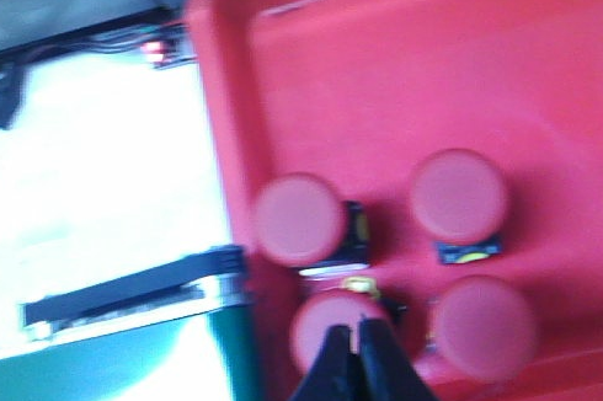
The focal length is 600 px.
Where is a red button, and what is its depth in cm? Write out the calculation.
Pixel: (459, 188)
Edges: (411, 196), (508, 196)
Apparent span = 508 - 411 = 97 px
Physical span ≈ 3.6 cm
Depth = focal length × physical span / apparent span = 600 × 3.6 / 97 = 22.3 cm
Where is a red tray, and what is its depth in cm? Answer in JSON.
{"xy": [571, 52], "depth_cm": 31.2}
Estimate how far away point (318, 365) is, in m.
0.095
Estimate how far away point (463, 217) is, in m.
0.228
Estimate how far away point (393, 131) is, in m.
0.320
